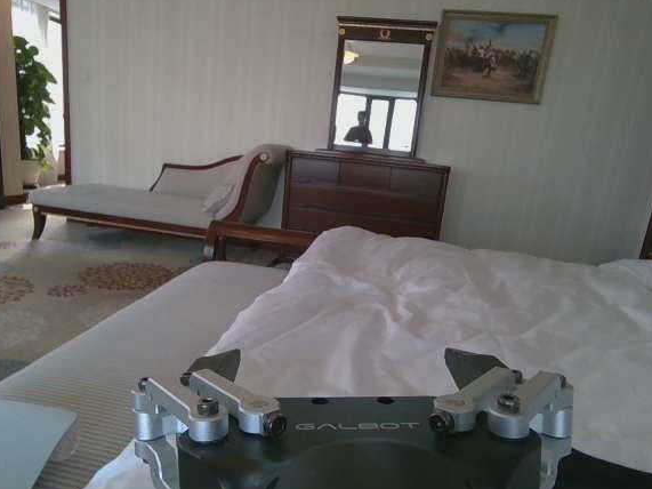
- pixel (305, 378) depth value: 2.1 feet
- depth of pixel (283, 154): 10.6 feet
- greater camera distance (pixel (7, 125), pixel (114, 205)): pixel (7, 125)
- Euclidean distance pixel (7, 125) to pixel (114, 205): 6.8 feet
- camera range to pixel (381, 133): 11.6 feet
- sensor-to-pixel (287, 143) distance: 12.1 feet
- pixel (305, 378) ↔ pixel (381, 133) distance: 10.2 feet
